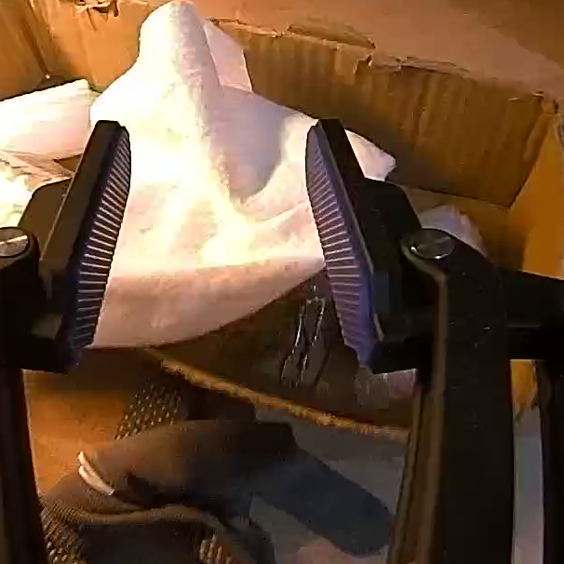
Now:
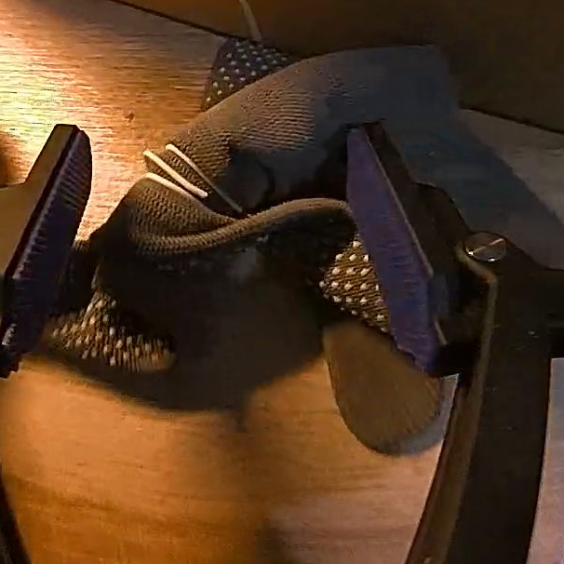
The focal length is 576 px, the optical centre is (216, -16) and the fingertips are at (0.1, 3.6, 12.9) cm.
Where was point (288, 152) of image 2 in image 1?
[168, 483]
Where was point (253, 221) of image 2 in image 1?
[144, 515]
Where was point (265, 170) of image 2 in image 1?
[153, 487]
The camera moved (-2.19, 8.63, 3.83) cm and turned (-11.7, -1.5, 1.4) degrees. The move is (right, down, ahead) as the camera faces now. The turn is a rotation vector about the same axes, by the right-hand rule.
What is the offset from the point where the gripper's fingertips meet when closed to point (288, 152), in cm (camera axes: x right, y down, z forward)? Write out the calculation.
Same point in image 1: (168, 483)
Lens distortion: too large to triangulate
Depth ≈ 11.7 cm
Right of the camera = (x - centre x) · depth / focal length = (288 - 216) · 11.7 / 576 = 1.5 cm
Down from the camera = (y - centre y) · depth / focal length = (152 - (-16)) · 11.7 / 576 = 3.4 cm
From the fingertips = (right, down, depth) - fingertips = (1.5, 3.4, 11.7) - (0.1, 3.6, 12.9) = (1.4, -0.2, -1.2) cm
Between the fingers? yes
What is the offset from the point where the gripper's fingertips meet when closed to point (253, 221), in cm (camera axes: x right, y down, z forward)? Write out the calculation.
Same point in image 1: (144, 515)
Lens distortion: too large to triangulate
Depth ≈ 11.3 cm
Right of the camera ≈ 0.8 cm
Down from the camera ≈ 4.9 cm
From the fingertips = (right, down, depth) - fingertips = (0.8, 4.9, 11.3) - (0.1, 3.6, 12.9) = (0.7, 1.3, -1.6) cm
Between the fingers? yes
